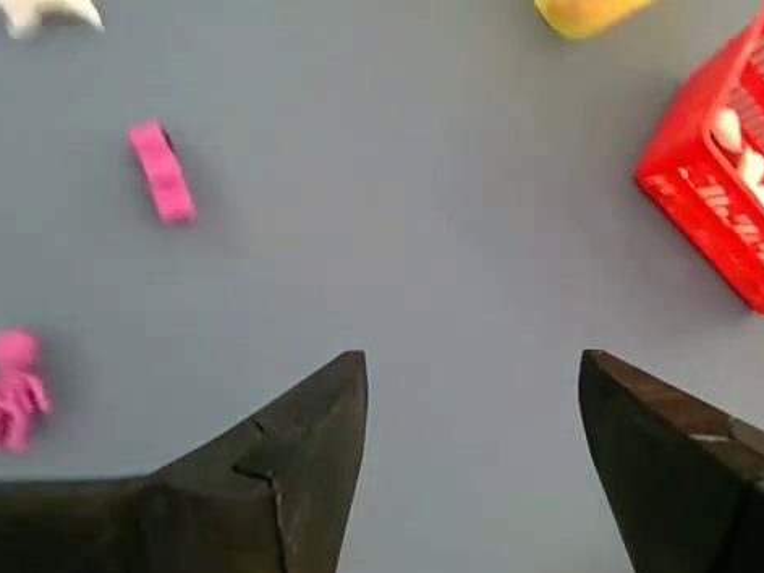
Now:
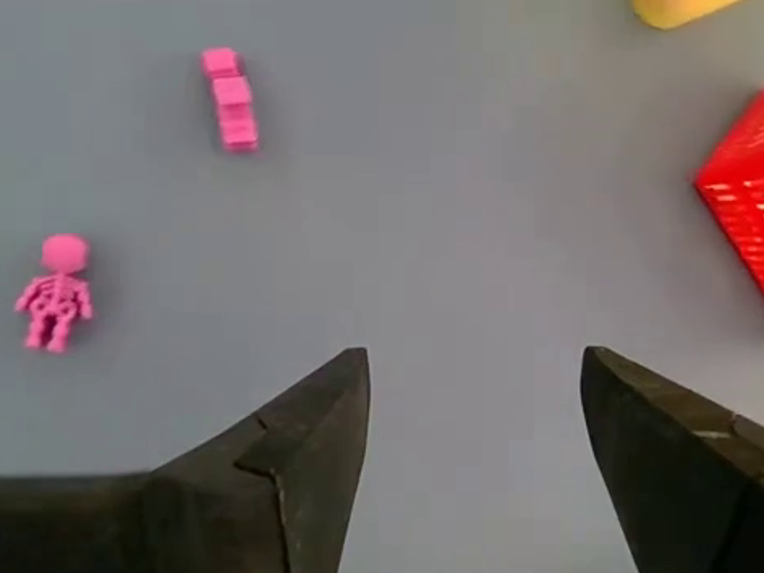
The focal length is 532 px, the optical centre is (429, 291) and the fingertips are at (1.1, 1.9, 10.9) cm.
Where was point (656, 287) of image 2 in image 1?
[614, 283]
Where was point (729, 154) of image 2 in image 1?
[662, 146]
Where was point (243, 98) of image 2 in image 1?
[172, 167]
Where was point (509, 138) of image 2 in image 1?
[446, 161]
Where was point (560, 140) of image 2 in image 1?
[497, 155]
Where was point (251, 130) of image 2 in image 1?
[186, 197]
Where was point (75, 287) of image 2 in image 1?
[27, 382]
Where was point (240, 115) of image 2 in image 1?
[171, 184]
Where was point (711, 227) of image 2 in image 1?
[658, 217]
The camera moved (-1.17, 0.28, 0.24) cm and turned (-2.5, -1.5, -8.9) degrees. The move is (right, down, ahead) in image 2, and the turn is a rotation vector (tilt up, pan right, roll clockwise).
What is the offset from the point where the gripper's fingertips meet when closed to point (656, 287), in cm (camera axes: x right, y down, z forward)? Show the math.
Match in image 1: (614, 283)
Lens distortion: small
With the camera's turn undone = (614, 283) rotated by (2.5, 1.5, 8.9) degrees = (631, 290)
Shift in x = 631 - 656 = -25 px
Pixels from centre = 631 - 429 = 202 px
Depth = (focal length · move right - pixels from centre · move ahead) / shift = (532 · (-1.17) - 202 · 0.24) / (-25) = (-622.44 - 48.48) / (-25) = -670.92 / (-25) = 26.8 cm
Right of the camera = (x - centre x) · depth / focal length = (656 - 429) · 26.8 / 532 = 11.4 cm
Down from the camera = (y - centre y) · depth / focal length = (287 - 291) · 26.8 / 532 = -0.2 cm
Offset = (right, down, depth) - fingertips = (11.4, -0.2, 26.8) - (1.1, 1.9, 10.9) = (10.3, -2.1, 15.9) cm
Between the fingers? no
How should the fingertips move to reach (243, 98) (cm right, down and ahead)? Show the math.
Match in image 1: (172, 167)
Lens distortion: small
With the camera's turn undone = (172, 167) rotated by (2.5, 1.5, 8.9) degrees = (210, 107)
Shift in x = 210 - 243 = -33 px
Pixels from centre = 210 - 429 = -219 px
Depth = (focal length · move right - pixels from centre · move ahead) / shift = (532 · (-1.17) - (-219) · 0.24) / (-33) = (-622.44 - (-52.56)) / (-33) = -569.88 / (-33) = 17.3 cm
Right of the camera = (x - centre x) · depth / focal length = (243 - 429) · 17.3 / 532 = -6.0 cm
Down from the camera = (y - centre y) · depth / focal length = (98 - 291) · 17.3 / 532 = -6.3 cm
Offset = (right, down, depth) - fingertips = (-6.0, -6.3, 17.3) - (1.1, 1.9, 10.9) = (-7.1, -8.2, 6.4) cm
Between the fingers? no
